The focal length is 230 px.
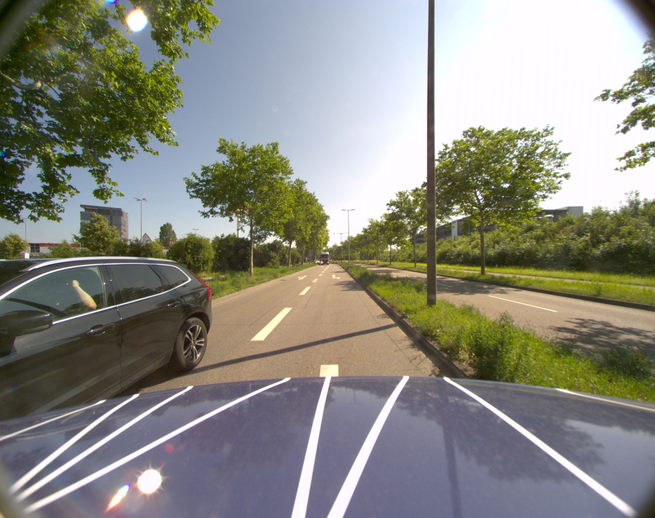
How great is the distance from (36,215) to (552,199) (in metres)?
25.4

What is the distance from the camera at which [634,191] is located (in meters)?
22.7

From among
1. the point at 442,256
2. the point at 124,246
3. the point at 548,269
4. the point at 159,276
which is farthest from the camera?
the point at 442,256

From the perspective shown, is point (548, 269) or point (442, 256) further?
point (442, 256)

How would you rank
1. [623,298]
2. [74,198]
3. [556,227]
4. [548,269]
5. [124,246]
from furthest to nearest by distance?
[556,227], [548,269], [124,246], [623,298], [74,198]

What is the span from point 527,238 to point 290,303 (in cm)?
3500

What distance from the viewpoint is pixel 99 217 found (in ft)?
69.4

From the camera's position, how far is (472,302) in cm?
881

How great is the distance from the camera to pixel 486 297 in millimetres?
10030

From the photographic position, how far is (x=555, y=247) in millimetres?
24371

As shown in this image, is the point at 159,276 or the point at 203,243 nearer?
the point at 159,276

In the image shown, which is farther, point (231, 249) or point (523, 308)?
point (231, 249)

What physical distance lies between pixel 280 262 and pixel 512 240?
44129mm

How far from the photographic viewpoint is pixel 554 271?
21481 mm

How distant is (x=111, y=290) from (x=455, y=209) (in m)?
23.2

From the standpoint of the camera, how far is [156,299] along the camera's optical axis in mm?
2986

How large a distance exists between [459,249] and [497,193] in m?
30.6

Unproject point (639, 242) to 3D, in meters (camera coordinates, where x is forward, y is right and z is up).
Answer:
(16.73, 22.57, 1.38)

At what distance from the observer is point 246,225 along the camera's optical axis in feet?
58.4

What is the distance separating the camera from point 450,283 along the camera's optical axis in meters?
15.5

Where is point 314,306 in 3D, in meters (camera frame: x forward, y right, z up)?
(8.24, -0.52, -1.62)

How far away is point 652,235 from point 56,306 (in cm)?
2825

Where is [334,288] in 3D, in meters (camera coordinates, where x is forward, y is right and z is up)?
(13.09, 0.32, -1.56)
